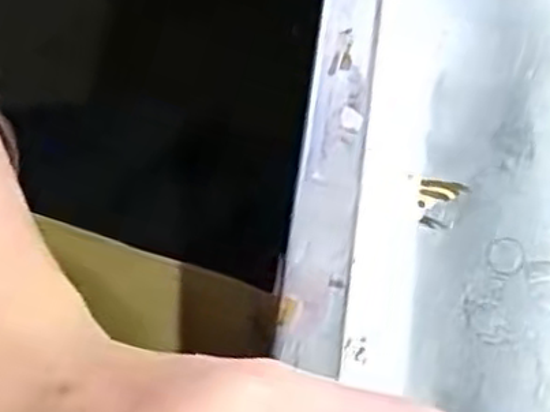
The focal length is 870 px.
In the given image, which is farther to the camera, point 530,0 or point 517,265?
point 530,0

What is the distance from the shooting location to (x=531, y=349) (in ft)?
0.94

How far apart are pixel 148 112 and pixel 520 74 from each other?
3.947 feet

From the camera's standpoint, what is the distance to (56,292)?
0.25 meters

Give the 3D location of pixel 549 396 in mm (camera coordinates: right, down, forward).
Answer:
(91, 64, 281)

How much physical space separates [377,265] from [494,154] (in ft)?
0.20

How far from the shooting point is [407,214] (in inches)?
12.14

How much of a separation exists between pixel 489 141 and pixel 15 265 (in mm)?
165

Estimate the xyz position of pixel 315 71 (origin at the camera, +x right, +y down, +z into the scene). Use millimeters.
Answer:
(15, -50, 322)

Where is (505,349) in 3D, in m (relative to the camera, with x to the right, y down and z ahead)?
(0.078, 0.049, 0.288)

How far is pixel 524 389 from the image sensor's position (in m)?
0.28

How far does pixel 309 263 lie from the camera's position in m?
0.30

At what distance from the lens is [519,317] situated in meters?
0.29

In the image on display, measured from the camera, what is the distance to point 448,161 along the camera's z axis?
12.26 inches

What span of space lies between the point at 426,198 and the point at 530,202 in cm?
3.8

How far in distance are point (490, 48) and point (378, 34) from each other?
0.145 ft

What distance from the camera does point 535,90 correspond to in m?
0.32

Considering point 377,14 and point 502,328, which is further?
point 377,14

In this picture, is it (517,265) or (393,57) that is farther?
(393,57)

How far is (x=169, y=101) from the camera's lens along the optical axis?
57.95 inches

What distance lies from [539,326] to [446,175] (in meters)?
0.06
